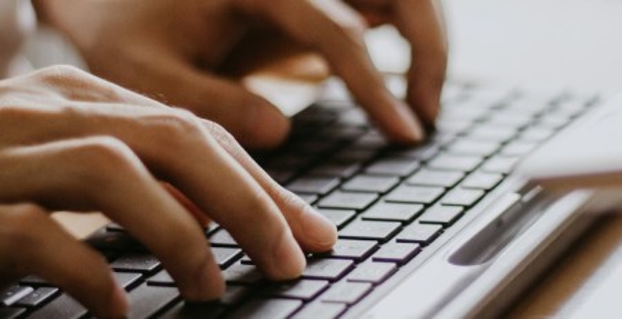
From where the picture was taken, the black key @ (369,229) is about 0.469m away.
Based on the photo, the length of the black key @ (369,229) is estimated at 0.016m.
